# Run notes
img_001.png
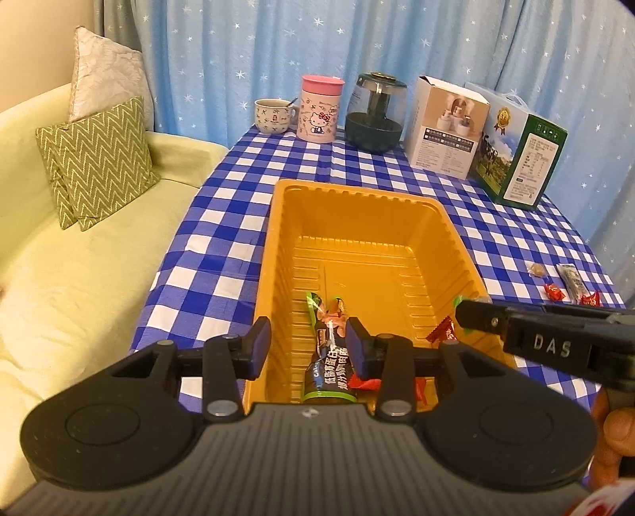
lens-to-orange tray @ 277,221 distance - 286 millimeters
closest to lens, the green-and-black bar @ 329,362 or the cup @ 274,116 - the green-and-black bar
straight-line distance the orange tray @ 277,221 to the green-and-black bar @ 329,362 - 139 millimeters
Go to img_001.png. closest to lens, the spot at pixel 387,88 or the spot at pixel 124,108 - the spot at pixel 387,88
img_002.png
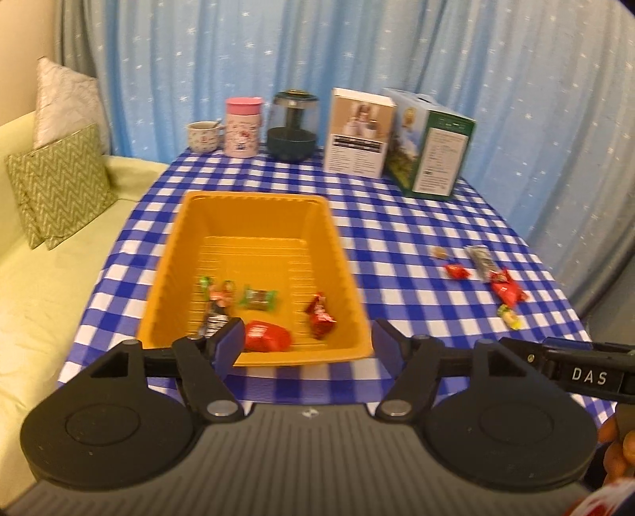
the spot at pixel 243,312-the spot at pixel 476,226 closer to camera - the spot at pixel 243,312
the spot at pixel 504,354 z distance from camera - 75 millimeters
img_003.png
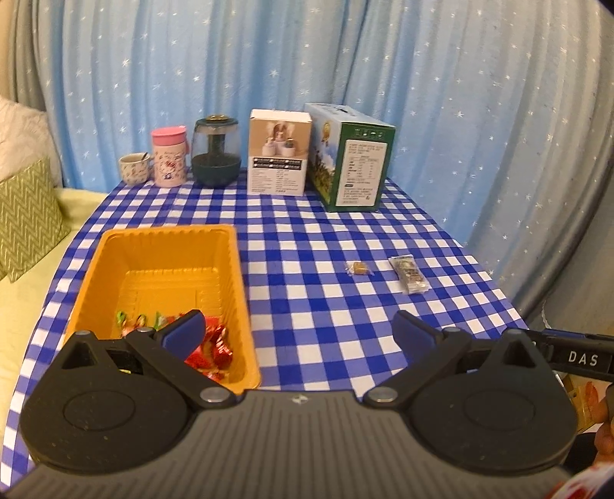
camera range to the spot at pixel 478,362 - 77 millimeters
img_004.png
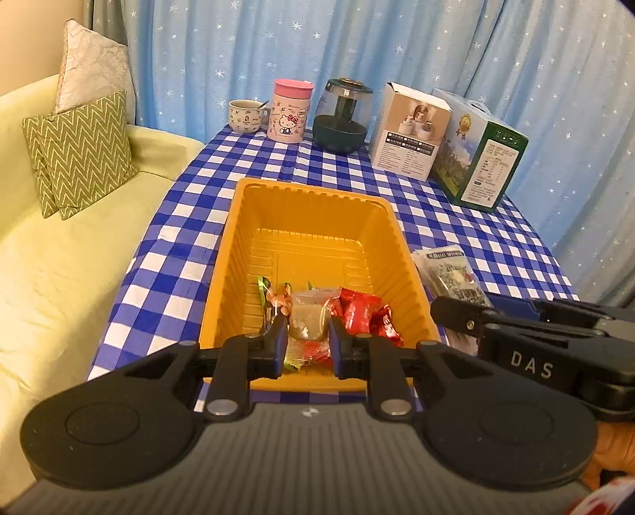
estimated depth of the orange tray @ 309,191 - 390 millimeters
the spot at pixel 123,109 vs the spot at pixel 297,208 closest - the spot at pixel 297,208
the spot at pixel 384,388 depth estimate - 67 millimeters
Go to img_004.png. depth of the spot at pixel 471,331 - 146 millimeters
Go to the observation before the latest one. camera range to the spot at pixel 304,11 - 589 millimeters
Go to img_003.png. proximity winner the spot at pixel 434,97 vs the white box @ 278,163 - the white box @ 278,163
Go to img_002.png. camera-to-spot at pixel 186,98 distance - 910 millimeters
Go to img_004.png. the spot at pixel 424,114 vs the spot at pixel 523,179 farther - the spot at pixel 523,179
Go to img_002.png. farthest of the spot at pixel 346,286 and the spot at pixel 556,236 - the spot at pixel 556,236
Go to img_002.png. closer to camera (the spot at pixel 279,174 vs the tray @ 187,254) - the tray @ 187,254
